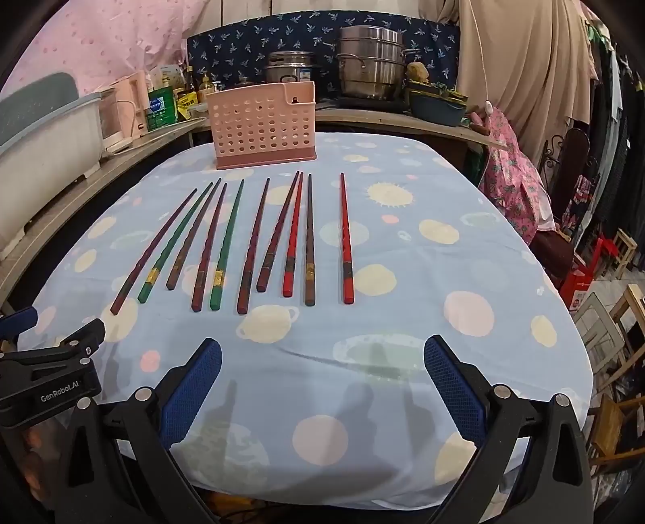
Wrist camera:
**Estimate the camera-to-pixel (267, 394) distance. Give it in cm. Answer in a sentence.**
In camera coordinates, pixel (267, 394) has a depth of 13.2 centimetres.

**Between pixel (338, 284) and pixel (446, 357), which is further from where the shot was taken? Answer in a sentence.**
Of pixel (446, 357) and pixel (338, 284), the one with the larger depth is pixel (338, 284).

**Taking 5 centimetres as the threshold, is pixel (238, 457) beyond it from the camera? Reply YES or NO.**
YES

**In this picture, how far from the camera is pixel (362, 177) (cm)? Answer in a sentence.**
The depth of pixel (362, 177) is 34.9 centimetres.

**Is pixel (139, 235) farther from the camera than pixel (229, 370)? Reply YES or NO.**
YES

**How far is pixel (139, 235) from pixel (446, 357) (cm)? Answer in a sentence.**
The 3D distance between pixel (139, 235) and pixel (446, 357) comes to 34.7 centimetres.

